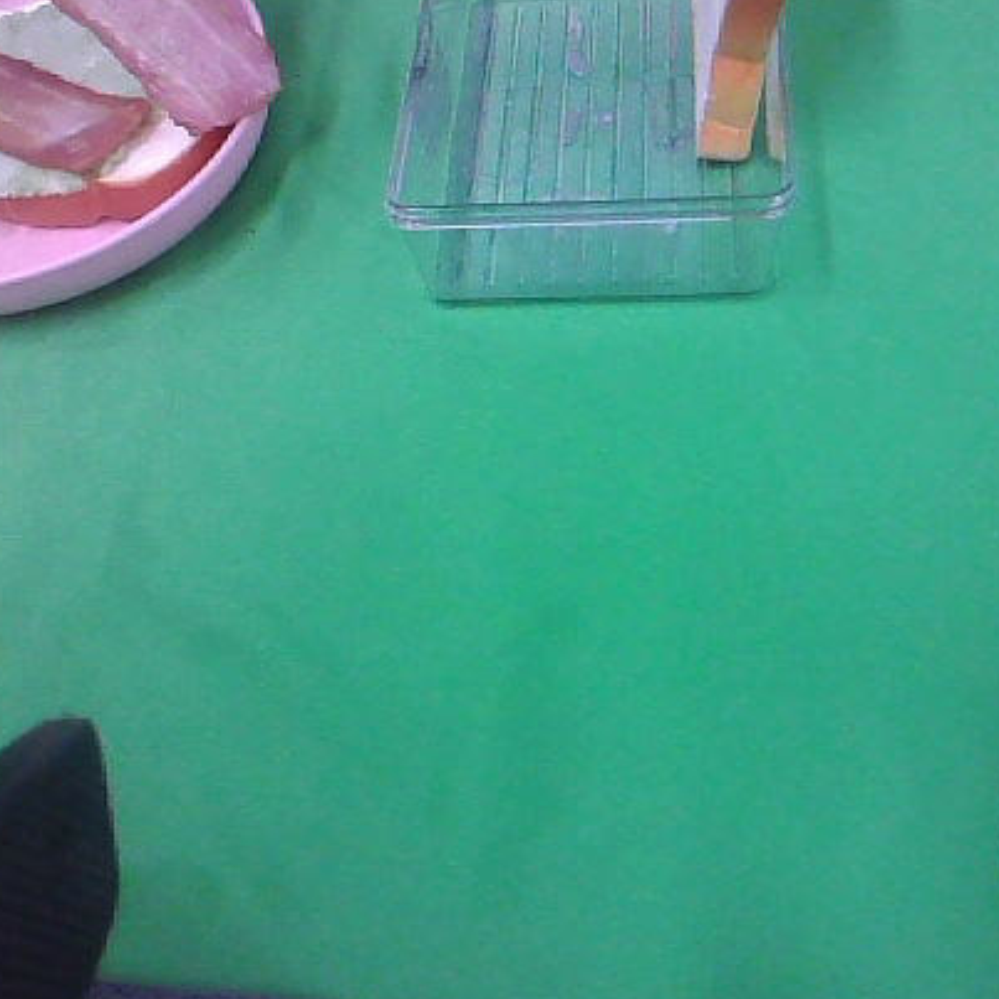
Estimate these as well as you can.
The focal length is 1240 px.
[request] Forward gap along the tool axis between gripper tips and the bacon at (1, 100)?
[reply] 0.382 m
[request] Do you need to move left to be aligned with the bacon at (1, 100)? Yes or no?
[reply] Yes
